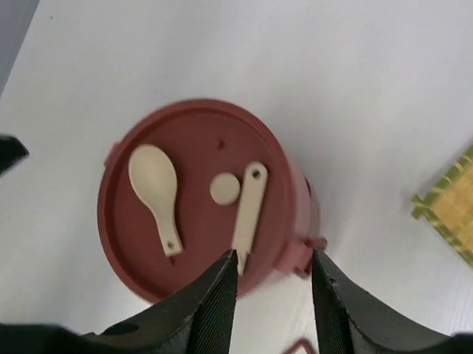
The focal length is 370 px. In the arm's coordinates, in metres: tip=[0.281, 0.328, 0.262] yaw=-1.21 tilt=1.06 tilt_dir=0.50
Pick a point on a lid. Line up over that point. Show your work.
Lid: at (209, 138)
Where the gripper would land: (330, 262)
Offset right in the image ≈ -0.067 m
Offset up in the image ≈ 0.082 m
Image right, in the arm's axes = (cos(yaw), sin(yaw)) = (cos(-1.21), sin(-1.21)) = (0.353, -0.936)
Image up, in the arm's axes = (-sin(yaw), cos(yaw)) = (0.936, 0.353)
Move = offset right × image right + offset up × image up = -0.067 × (0.353, -0.936) + 0.082 × (0.936, 0.353) = (0.053, 0.092) m
Target = tip + move = (0.281, 0.328) + (0.053, 0.092) = (0.334, 0.420) m
Length of the move = √(0.053² + 0.092²) = 0.106 m
Lined up before moving (within 0.02 m)? 0.106 ≥ 0.02, so no
